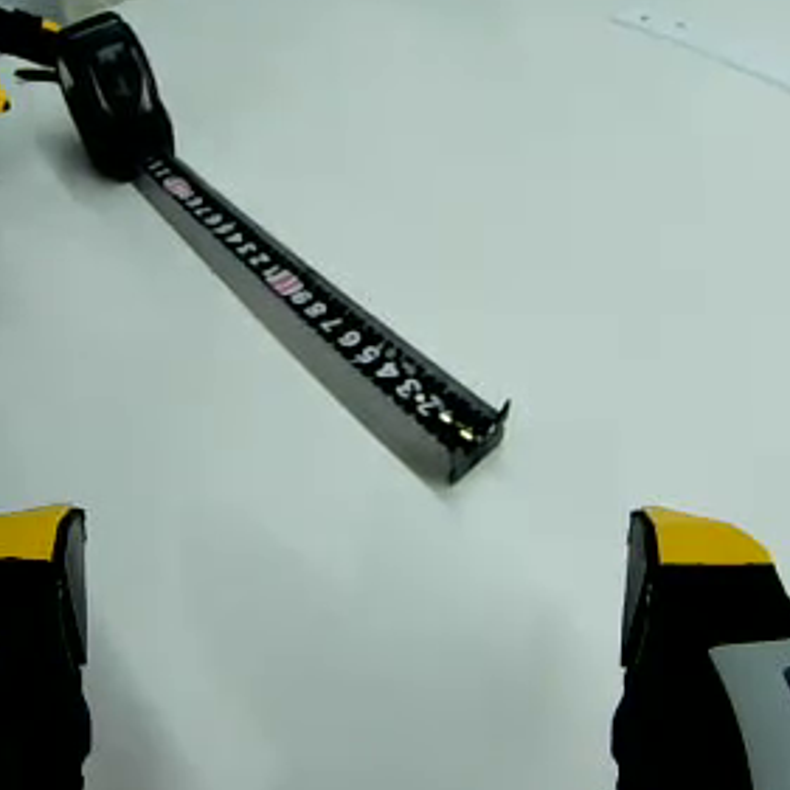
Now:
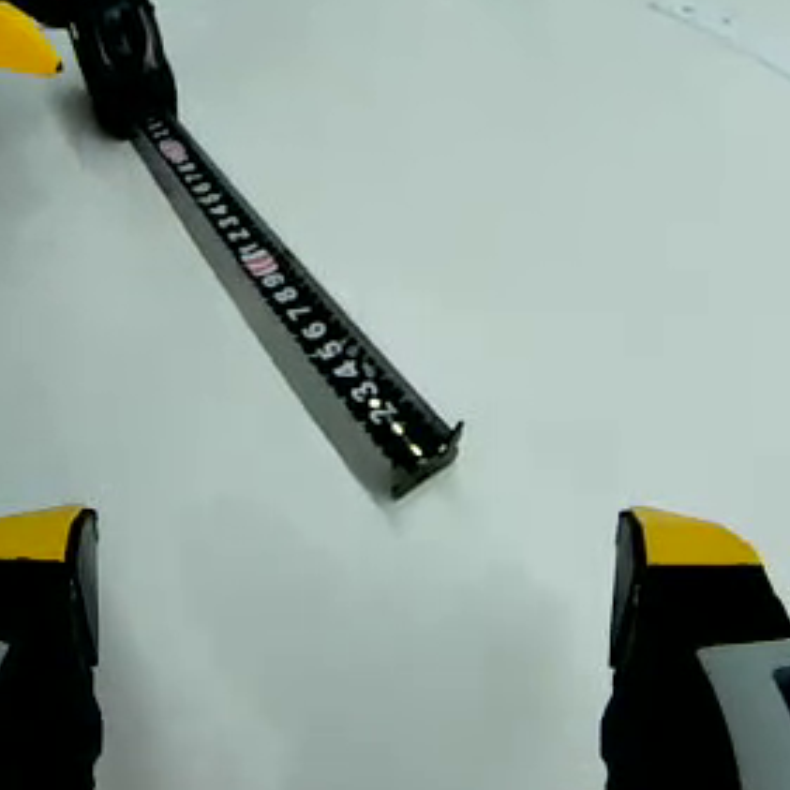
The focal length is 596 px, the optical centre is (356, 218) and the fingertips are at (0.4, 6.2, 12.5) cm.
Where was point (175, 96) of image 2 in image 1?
[171, 135]
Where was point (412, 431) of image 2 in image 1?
[461, 418]
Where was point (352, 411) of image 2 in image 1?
[401, 406]
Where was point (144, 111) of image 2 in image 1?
[143, 151]
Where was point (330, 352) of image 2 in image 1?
[369, 357]
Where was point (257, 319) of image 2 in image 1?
[288, 333]
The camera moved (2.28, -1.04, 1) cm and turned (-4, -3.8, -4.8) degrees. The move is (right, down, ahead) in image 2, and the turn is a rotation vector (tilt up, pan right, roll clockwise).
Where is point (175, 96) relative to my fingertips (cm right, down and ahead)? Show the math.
In image 1: (171, 135)
Lens distortion: small
Corrected for the turn = (171, 135) rotated by (4, 3.8, 4.8) degrees = (221, 80)
Disparity in x = 221 - 175 = 46 px
Pixels from centre = 221 - 356 = -135 px
Depth = (focal length · move right - pixels from centre · move ahead) / disparity = (596 · 2.28 - (-135) · 1) / 46 = (1358.88 - (-135)) / 46 = 1493.88 / 46 = 32.5 cm
Right of the camera ≈ -10.4 cm
Down from the camera ≈ -7.0 cm
Offset = (right, down, depth) - fingertips = (-10.4, -7.0, 32.5) - (0.4, 6.2, 12.5) = (-10.8, -13.2, 20.0) cm
Between the fingers? no
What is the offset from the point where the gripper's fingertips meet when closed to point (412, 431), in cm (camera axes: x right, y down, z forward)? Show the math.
In image 1: (461, 418)
Lens distortion: small
Corrected for the turn = (461, 418) rotated by (4, 3.8, 4.8) degrees = (484, 385)
Disparity in x = 484 - 412 = 72 px
Pixels from centre = 484 - 356 = 128 px
Depth = (focal length · move right - pixels from centre · move ahead) / disparity = (596 · 2.28 - 128 · 1) / 72 = (1358.88 - 128) / 72 = 1230.88 / 72 = 17.1 cm
Right of the camera ≈ 1.7 cm
Down from the camera ≈ 6.4 cm
Offset = (right, down, depth) - fingertips = (1.7, 6.4, 17.1) - (0.4, 6.2, 12.5) = (1.3, 0.2, 4.6) cm
Between the fingers? no
